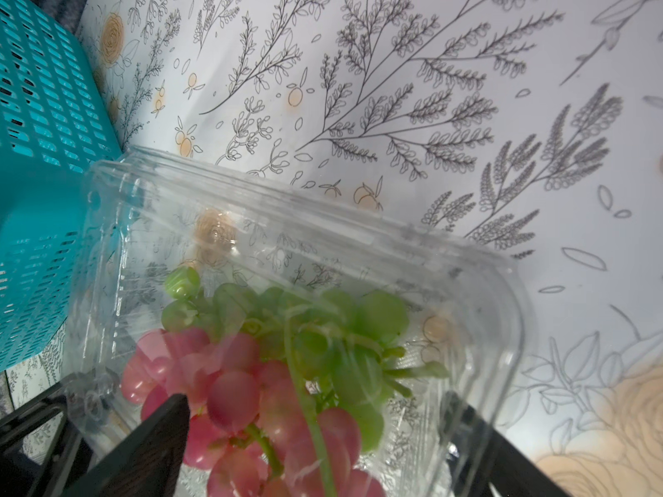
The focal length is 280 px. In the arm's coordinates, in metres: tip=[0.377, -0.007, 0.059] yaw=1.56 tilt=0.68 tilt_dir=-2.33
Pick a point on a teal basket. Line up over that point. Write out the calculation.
Teal basket: pixel (10, 128)
Spot straight below the gripper: (362, 359)
Gap right in the picture ≈ -0.176 m
Gap up in the picture ≈ 0.111 m
Picture right, in the arm's axes = (cos(yaw), sin(yaw)) = (cos(1.56), sin(1.56)) = (0.011, 1.000)
Picture up, in the arm's axes = (-sin(yaw), cos(yaw)) = (-1.000, 0.011)
Move = gap right × picture right + gap up × picture up = -0.176 × (0.011, 1.000) + 0.111 × (-1.000, 0.011) = (-0.113, -0.175) m
Target = tip + move = (0.377, -0.007) + (-0.113, -0.175) = (0.264, -0.182) m
Length of the move = √((-0.113)² + (-0.175)²) = 0.208 m
Lined up to begin with (within 0.02 m)? 0.208 ≥ 0.02, so no
